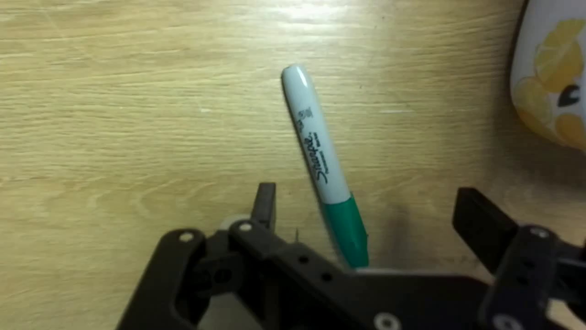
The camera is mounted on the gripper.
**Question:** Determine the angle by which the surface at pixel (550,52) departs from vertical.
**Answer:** Around 2°

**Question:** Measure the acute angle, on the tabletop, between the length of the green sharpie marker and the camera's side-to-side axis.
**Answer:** Around 69°

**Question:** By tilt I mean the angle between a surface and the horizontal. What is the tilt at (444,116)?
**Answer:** Around 0°

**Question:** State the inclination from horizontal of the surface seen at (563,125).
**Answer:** Around 89°

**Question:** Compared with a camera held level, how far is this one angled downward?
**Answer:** Around 76°

